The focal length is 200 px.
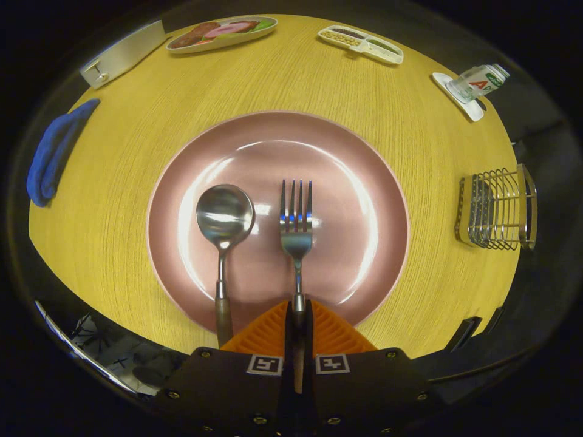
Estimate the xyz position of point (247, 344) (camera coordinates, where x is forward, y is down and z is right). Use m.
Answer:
(0.078, 0.071, -0.023)

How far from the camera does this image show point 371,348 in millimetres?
69

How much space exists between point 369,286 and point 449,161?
21.5 centimetres

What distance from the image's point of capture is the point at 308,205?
0.149 m

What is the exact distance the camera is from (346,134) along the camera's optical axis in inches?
5.76

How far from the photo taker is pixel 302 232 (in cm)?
14.2

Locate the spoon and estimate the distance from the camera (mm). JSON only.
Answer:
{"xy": [224, 237], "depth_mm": 136}

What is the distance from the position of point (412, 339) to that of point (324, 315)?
17.3 centimetres

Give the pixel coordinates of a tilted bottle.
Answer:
[477,82]

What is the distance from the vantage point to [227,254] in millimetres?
149

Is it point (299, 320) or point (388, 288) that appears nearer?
point (299, 320)

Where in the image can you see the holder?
(497, 209)

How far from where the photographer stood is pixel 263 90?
16.9cm

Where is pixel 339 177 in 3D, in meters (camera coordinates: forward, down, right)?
(0.160, -0.040, 0.040)

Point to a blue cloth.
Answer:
[55,152]

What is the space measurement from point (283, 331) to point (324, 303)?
6.5 cm

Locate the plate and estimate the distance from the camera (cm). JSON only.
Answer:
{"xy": [334, 145], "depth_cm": 15.4}

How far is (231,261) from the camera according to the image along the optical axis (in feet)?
0.488

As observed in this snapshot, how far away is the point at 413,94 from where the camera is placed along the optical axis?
7.71 inches

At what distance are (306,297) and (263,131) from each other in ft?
0.515

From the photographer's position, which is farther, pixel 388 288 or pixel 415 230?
pixel 415 230

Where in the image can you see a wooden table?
[121, 182]

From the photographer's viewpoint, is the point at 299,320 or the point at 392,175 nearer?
the point at 299,320
